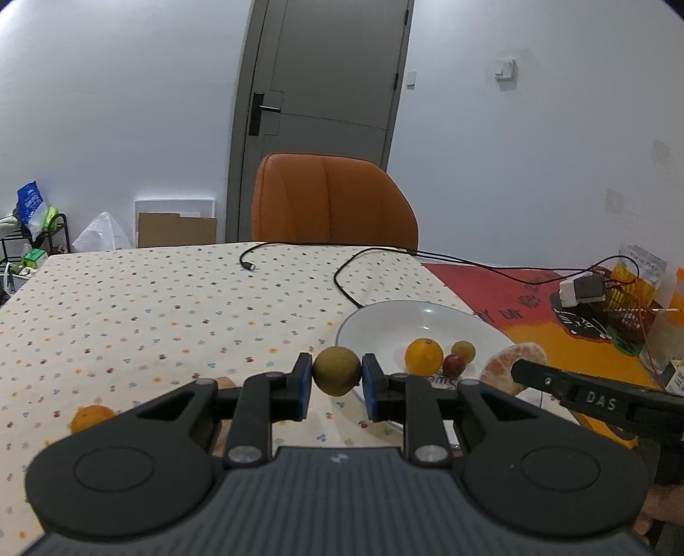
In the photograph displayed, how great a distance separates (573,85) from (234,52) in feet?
4.966

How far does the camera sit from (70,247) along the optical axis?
1.364m

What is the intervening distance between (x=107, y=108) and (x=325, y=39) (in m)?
1.224

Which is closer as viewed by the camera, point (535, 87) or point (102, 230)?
point (535, 87)

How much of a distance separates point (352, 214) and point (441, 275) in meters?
0.312

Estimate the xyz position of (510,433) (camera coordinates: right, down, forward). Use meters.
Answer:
(0.040, 0.034, 0.060)

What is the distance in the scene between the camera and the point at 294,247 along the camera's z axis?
0.561 meters

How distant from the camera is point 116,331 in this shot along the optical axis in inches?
11.30

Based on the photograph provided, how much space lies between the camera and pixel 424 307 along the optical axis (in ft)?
1.198

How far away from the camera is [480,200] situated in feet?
3.611

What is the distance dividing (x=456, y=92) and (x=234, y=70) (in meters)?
1.093

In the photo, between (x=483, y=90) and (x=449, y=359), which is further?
(x=483, y=90)

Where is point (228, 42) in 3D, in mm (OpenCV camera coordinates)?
(-564, -1250, 1203)

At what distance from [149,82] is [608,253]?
2.009 m

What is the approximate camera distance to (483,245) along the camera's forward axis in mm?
1106

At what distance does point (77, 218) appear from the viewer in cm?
132.9

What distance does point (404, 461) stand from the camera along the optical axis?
57 mm

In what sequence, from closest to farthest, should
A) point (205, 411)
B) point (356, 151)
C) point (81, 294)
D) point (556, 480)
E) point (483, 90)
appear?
point (556, 480) → point (205, 411) → point (81, 294) → point (483, 90) → point (356, 151)

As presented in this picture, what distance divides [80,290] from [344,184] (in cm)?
63.3

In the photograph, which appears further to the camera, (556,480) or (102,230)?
(102,230)

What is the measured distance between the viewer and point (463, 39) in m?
1.015

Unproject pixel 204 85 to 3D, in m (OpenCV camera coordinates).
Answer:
(-0.687, -1.025, 1.284)

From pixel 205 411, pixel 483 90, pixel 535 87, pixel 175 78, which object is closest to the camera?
pixel 205 411
